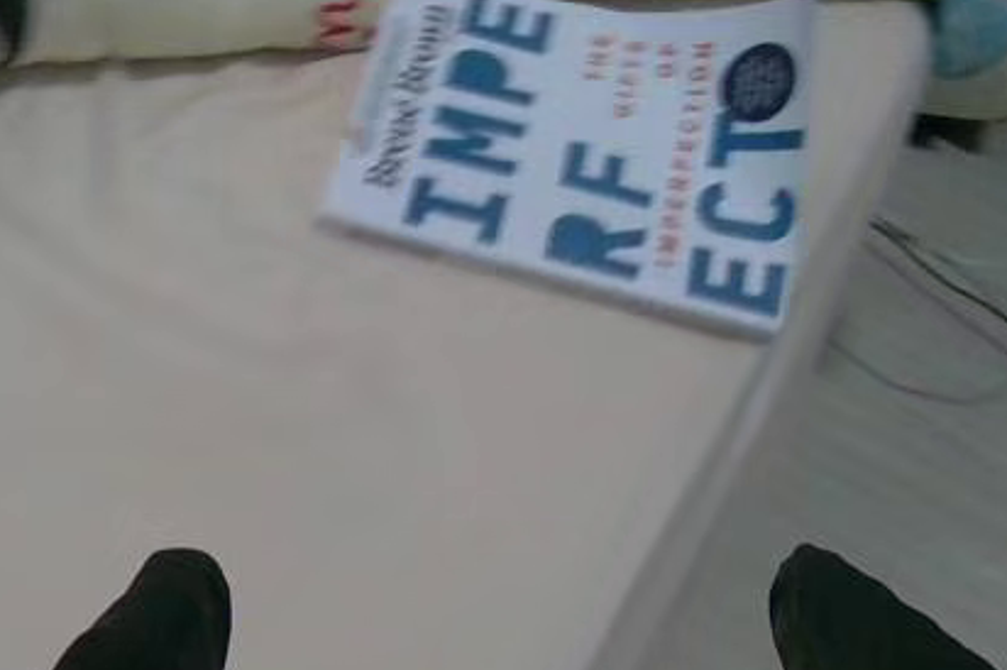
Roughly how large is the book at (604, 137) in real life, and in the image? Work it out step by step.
Physical size ≈ 19.0 cm
Edges: (357, 102), (802, 165)
Apparent size = sqrt((802 - 357)^2 + (165 - 102)^2) = 449 px
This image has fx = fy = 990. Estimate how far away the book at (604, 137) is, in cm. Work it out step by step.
Distance = focal length * physical size / apparent size = 990 * 19.0 / 449 = 41.9 cm
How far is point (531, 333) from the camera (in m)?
0.397
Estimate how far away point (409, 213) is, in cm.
40.3
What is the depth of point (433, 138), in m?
0.417
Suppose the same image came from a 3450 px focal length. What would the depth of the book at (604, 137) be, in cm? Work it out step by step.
Distance = focal length * physical size / apparent size = 3450 * 19.0 / 449 = 146.0 cm
